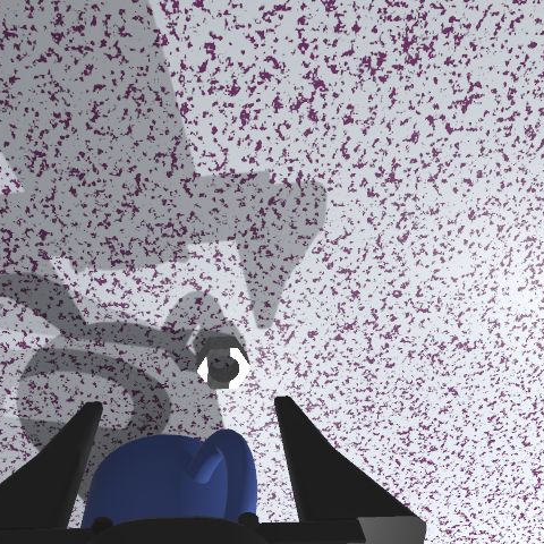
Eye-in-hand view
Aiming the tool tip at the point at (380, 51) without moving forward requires 2.6 in to the right and 4.8 in up.
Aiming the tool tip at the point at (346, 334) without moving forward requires 2.7 in to the right and 0.5 in up.
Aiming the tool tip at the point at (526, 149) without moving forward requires 5.0 in to the right and 3.5 in up.
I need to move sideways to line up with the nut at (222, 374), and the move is 0.5 in to the right.
